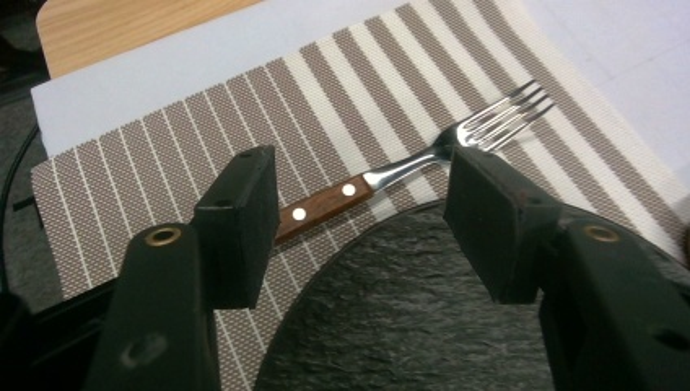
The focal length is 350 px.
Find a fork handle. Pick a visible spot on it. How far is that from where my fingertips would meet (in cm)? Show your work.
Where the fingertips would meet: at (360, 180), depth ≈ 10.8 cm
Fork handle: at (305, 214), depth ≈ 20.7 cm
Forward = object depth − fingertip depth = 20.7 − 10.8 = 9.9 cm
Right of the fingertips ≈ -2.8 cm
Down from the fingertips ≈ 1.5 cm
Total distance = √(forward² + right² + down²) = √(9.9² + (-2.8)² + 1.5²) = 10.4 cm
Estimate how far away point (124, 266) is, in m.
0.07
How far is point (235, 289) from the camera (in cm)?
8.3
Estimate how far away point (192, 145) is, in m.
0.23
